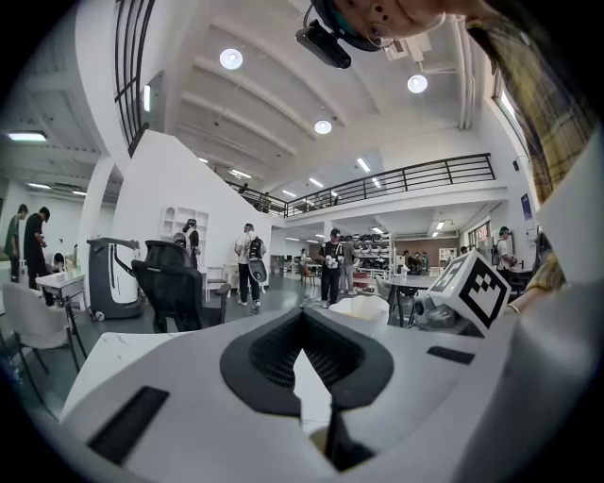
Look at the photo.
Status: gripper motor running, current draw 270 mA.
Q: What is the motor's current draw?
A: The motor's current draw is 270 mA.
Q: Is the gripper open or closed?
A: The gripper is open, with a gap between its jaws.
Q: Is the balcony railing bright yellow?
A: No, the balcony railing is black.
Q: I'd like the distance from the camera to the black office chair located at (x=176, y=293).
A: I'd estimate 0.66 m.
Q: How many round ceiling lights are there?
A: Three.
